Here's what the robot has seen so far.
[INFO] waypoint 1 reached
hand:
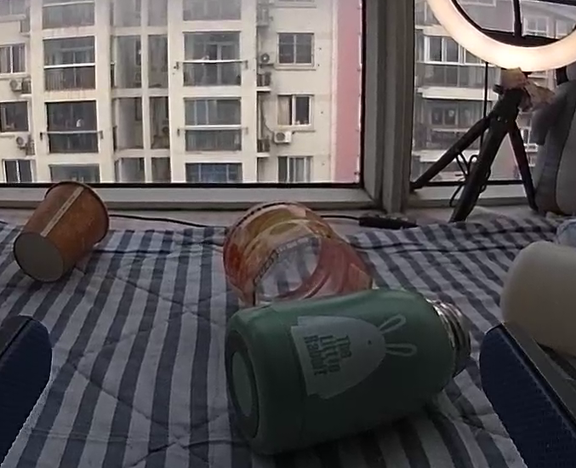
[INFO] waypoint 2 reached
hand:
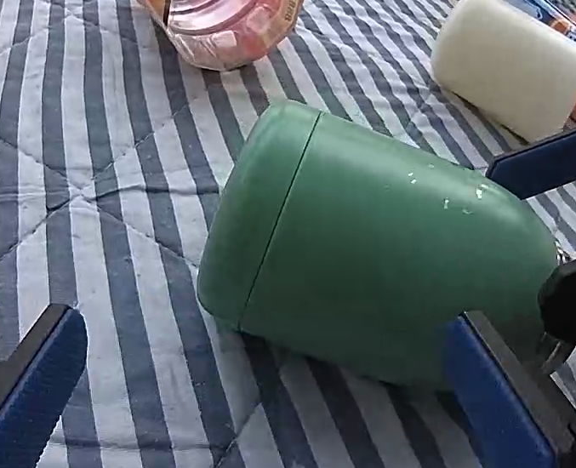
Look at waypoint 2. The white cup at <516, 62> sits 27.7 centimeters from the camera.
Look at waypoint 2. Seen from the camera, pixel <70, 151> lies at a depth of 21.1 centimeters.
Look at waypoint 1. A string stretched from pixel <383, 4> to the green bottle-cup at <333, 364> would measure 52.5 centimeters.
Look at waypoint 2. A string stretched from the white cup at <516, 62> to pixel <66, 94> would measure 25.0 centimeters.
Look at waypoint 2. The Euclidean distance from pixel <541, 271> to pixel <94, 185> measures 16.8 centimeters.
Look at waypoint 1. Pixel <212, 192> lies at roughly 70.1 centimeters from the camera.
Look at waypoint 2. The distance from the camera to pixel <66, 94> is 23.3 centimeters.
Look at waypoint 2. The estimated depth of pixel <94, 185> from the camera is 20.3 centimeters.
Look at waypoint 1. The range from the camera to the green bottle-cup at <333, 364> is 22.8 centimeters.
